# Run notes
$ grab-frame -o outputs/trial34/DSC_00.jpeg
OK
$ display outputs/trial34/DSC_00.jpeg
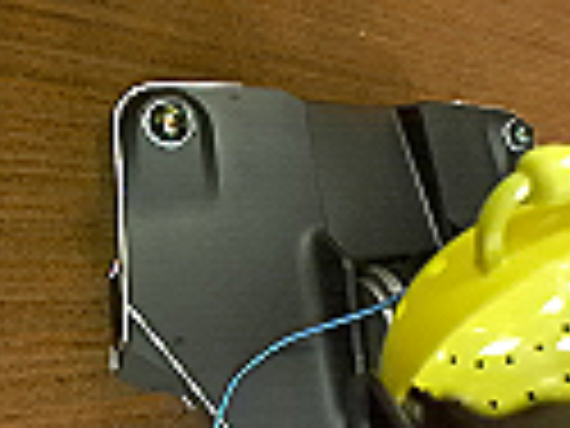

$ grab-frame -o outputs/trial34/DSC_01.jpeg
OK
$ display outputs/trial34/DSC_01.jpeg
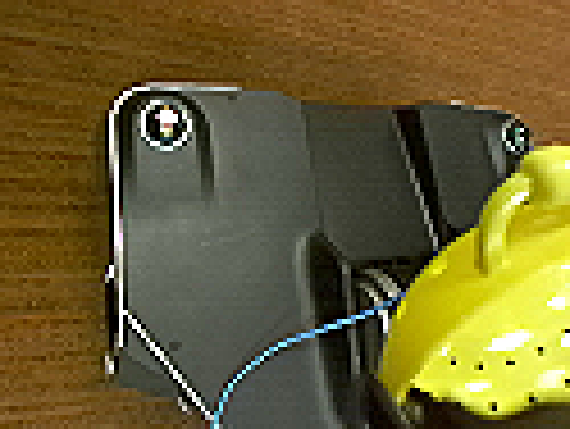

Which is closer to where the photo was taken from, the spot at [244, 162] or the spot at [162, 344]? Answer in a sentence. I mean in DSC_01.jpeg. Weighing the spot at [244, 162] against the spot at [162, 344] for camera distance, the nearer is the spot at [162, 344].
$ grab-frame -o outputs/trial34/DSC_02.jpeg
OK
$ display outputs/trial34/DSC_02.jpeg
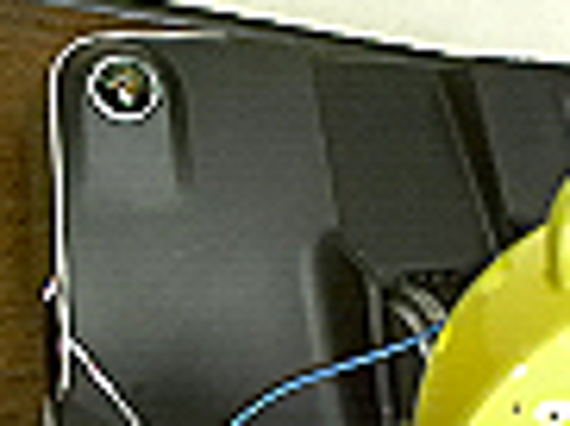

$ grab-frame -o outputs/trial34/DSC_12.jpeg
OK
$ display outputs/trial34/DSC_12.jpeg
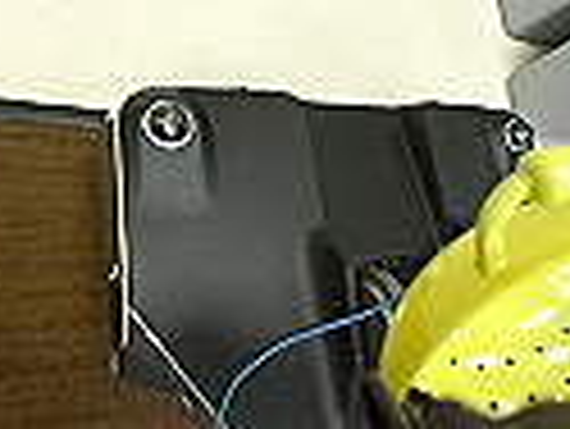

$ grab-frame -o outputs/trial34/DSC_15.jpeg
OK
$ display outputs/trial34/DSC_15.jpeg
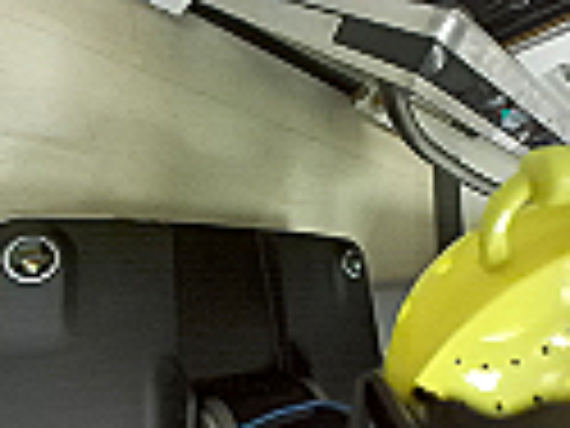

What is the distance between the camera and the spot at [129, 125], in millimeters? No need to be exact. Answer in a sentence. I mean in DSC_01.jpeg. The distance from the camera to the spot at [129, 125] is 462 millimetres.
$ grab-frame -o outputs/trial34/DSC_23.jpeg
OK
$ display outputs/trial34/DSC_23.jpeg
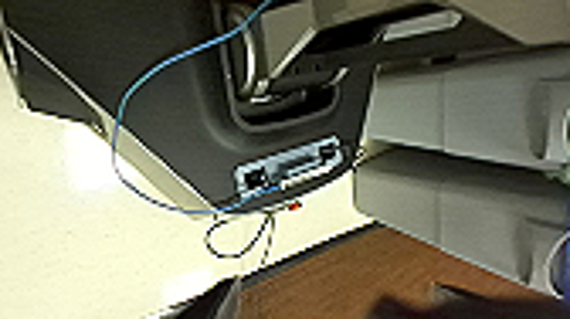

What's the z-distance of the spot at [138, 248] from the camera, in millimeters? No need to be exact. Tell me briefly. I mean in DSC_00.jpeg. The depth of the spot at [138, 248] is 435 millimetres.
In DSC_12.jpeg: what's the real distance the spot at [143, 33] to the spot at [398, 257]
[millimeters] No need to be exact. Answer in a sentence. The real-world distance between the spot at [143, 33] and the spot at [398, 257] is approximately 562 millimetres.
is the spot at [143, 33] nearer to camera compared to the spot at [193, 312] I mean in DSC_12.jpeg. no
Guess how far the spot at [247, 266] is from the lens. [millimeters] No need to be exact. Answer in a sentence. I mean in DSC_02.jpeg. The photo places the spot at [247, 266] at a depth of 471 millimetres.
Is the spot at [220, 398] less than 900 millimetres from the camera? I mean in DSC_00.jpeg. yes
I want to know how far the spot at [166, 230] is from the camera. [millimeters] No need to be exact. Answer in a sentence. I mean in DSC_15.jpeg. Seen from the camera, the spot at [166, 230] lies at a depth of 607 millimetres.
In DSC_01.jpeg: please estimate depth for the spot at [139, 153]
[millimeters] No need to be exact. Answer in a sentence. The distance from the camera to the spot at [139, 153] is 458 millimetres.
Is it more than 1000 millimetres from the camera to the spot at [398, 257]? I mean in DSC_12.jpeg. no
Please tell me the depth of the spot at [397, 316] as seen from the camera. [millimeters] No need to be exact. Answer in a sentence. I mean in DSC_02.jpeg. Along the camera's viewing axis, the spot at [397, 316] is 421 millimetres out.
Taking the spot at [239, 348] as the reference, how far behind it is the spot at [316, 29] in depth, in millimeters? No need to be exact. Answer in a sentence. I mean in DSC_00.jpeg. The distance from the camera to the spot at [316, 29] exceeds that to the spot at [239, 348] by 311 millimetres.
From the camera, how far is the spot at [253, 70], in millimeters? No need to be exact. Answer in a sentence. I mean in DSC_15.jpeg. In camera coordinates, the spot at [253, 70] has a depth of 1124 millimetres.
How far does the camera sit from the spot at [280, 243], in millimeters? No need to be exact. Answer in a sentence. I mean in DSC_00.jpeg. The spot at [280, 243] appears at a camera distance of 475 millimetres.
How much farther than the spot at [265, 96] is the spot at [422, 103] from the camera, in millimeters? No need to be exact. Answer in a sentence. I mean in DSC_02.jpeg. The difference in camera distance, the spot at [422, 103] minus the spot at [265, 96], is 109 millimetres.
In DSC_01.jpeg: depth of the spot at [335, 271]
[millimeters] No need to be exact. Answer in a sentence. Looking through the camera, the spot at [335, 271] is about 445 millimetres away.
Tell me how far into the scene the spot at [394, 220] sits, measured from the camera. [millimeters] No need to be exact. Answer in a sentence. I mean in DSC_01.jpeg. Relative to the camera, the spot at [394, 220] sits at a depth of 578 millimetres.
